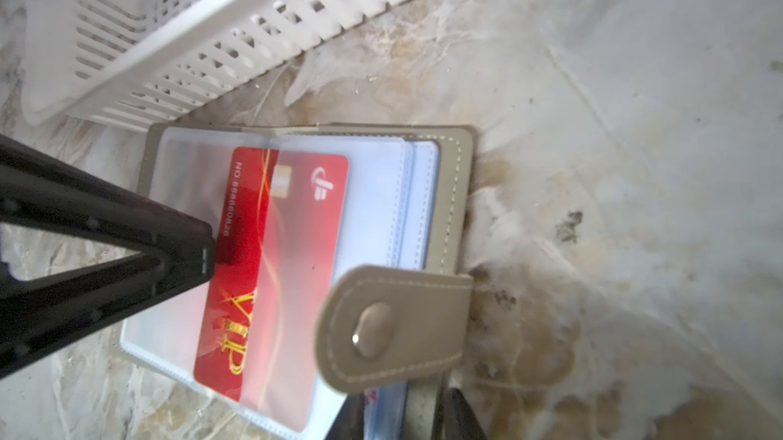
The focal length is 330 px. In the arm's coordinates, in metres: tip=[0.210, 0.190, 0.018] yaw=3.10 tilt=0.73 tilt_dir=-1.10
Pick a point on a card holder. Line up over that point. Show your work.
Card holder: pixel (450, 195)
Where the gripper would land: (407, 409)
Error right in the image ≈ 0.014 m
Error up in the image ≈ 0.059 m
Image right, in the arm's axes = (cos(yaw), sin(yaw)) = (cos(3.10), sin(3.10)) = (-0.999, 0.042)
Image up, in the arm's axes = (-sin(yaw), cos(yaw)) = (-0.042, -0.999)
Move = error right × image right + error up × image up = 0.014 × (-0.999, 0.042) + 0.059 × (-0.042, -0.999) = (-0.016, -0.058) m
Goal = tip + move = (0.210, 0.190) + (-0.016, -0.058) = (0.194, 0.132) m
Length of the move = √((-0.016)² + (-0.058)²) = 0.060 m
Lined up before moving (within 0.02 m)? 0.060 ≥ 0.02, so no
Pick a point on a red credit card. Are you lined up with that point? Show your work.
Red credit card: pixel (277, 280)
Where the gripper would land: (407, 409)
Error right in the image ≈ -0.048 m
Error up in the image ≈ 0.034 m
Image right, in the arm's axes = (cos(yaw), sin(yaw)) = (cos(3.10), sin(3.10)) = (-0.999, 0.042)
Image up, in the arm's axes = (-sin(yaw), cos(yaw)) = (-0.042, -0.999)
Move = error right × image right + error up × image up = -0.048 × (-0.999, 0.042) + 0.034 × (-0.042, -0.999) = (0.047, -0.036) m
Goal = tip + move = (0.210, 0.190) + (0.047, -0.036) = (0.257, 0.154) m
Length of the move = √(0.047² + (-0.036)²) = 0.059 m
Lined up (within 0.02 m)? 0.059 ≥ 0.02, so no
